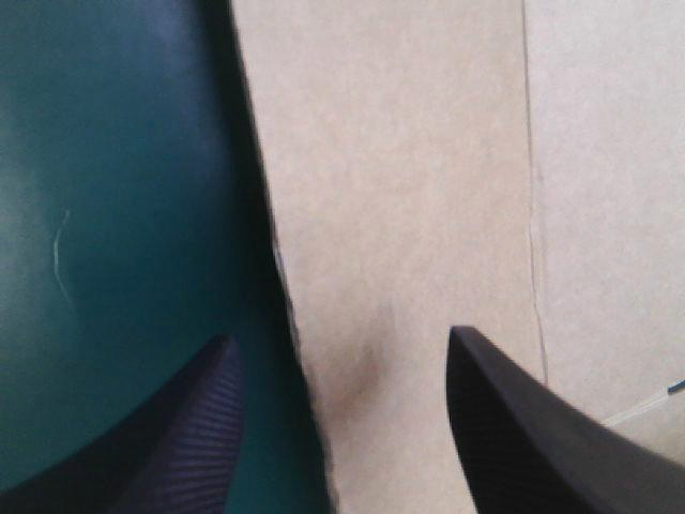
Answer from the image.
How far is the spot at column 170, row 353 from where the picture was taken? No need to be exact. Roughly 15 centimeters.
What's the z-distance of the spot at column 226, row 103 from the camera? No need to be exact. Roughly 14 centimeters.
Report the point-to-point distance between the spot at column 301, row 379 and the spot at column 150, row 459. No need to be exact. Roughly 10 centimeters.
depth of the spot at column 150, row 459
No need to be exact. Roughly 7 centimeters.
